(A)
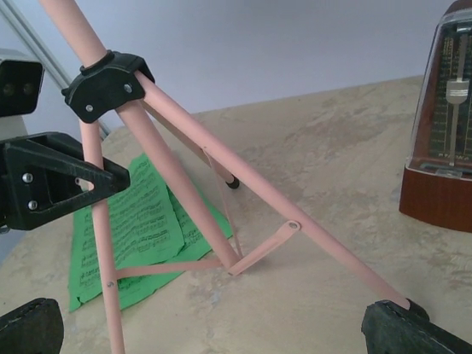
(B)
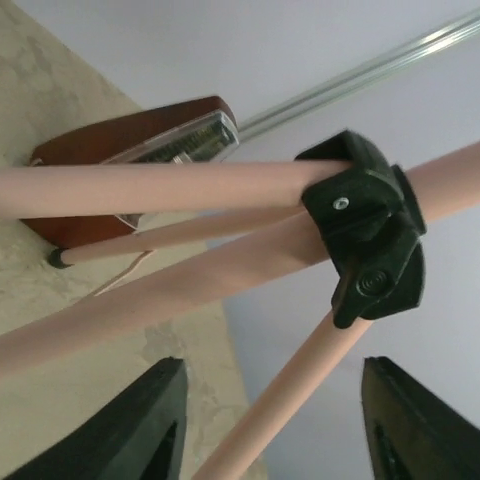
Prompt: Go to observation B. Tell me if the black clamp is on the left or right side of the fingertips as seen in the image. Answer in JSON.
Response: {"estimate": "right"}

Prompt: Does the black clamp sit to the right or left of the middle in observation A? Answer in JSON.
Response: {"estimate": "left"}

